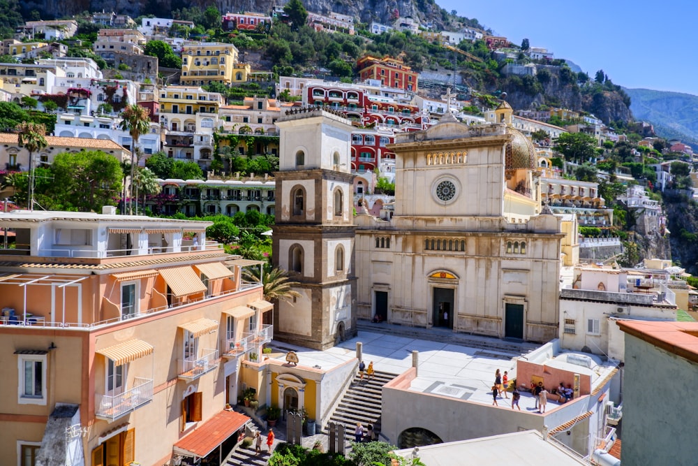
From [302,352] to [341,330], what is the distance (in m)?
3.68

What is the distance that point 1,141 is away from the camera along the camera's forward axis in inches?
2274

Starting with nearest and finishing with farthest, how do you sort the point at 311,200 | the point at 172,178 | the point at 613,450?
the point at 613,450 → the point at 311,200 → the point at 172,178

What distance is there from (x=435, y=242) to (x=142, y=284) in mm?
21429

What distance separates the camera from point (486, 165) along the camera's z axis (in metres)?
33.2

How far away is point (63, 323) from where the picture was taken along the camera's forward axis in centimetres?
1574

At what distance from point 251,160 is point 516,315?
5183 cm

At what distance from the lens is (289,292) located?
95.7ft

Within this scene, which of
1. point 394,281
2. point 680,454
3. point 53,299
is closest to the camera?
point 680,454

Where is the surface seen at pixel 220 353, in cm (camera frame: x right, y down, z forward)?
(-612, 573, 2275)

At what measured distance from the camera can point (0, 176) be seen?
2154 inches

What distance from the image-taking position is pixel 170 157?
74.9 meters

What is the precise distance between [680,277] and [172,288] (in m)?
60.9

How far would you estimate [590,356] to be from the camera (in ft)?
90.7

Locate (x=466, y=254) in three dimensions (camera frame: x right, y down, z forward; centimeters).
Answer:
(824, 152, 3338)

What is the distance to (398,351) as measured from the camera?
97.3 ft

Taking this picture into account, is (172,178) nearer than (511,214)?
No

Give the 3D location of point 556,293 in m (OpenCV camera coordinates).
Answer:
(13.32, 3.85, 30.55)

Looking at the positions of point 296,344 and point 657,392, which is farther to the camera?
point 296,344

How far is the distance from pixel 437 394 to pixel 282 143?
59.0ft

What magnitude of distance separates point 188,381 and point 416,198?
21.7 metres

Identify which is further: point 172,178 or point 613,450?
point 172,178

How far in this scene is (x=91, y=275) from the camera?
16688mm
